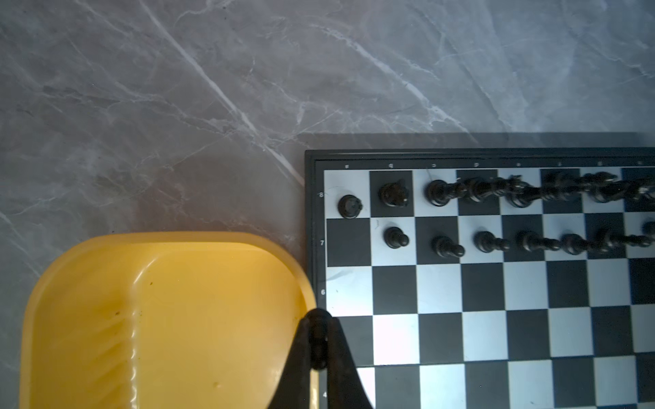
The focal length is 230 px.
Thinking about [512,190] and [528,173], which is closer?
[512,190]

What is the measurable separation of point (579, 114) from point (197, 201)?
1.174ft

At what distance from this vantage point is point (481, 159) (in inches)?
7.43

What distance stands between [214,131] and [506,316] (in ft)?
0.926

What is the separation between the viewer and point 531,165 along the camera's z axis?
7.48 inches

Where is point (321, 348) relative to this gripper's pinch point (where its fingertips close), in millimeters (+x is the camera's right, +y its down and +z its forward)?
(1, -1, -11)

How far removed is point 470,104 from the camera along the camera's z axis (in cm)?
21.2

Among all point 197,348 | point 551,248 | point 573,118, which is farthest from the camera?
point 573,118

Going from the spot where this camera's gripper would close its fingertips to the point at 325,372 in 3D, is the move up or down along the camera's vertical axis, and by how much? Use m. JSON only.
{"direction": "down", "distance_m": 0.072}

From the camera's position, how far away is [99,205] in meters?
0.196

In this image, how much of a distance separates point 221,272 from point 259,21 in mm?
210

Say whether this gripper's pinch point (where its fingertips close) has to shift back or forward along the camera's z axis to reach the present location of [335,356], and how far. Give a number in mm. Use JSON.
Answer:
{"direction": "back", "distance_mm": 22}

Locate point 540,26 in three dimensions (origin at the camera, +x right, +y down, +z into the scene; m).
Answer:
(0.210, -0.154, 0.218)

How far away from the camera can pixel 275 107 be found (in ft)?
0.672

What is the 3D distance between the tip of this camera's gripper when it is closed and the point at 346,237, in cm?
9.3

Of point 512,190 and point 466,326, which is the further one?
point 466,326

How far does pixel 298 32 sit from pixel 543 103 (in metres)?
0.236

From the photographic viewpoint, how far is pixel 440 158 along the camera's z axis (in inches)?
7.40

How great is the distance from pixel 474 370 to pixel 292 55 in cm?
28.9

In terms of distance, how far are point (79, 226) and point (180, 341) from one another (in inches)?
4.94

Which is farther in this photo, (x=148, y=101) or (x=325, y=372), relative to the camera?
(x=148, y=101)

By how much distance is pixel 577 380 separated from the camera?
7.21 inches

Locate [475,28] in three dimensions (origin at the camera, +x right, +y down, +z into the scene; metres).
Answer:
(0.146, -0.151, 0.215)

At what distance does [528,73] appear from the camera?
0.706 feet

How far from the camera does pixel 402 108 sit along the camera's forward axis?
209 mm

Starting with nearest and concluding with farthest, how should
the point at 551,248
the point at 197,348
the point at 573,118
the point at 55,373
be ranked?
the point at 55,373 → the point at 551,248 → the point at 197,348 → the point at 573,118

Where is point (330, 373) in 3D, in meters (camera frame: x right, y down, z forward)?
(0.003, 0.048, 0.068)
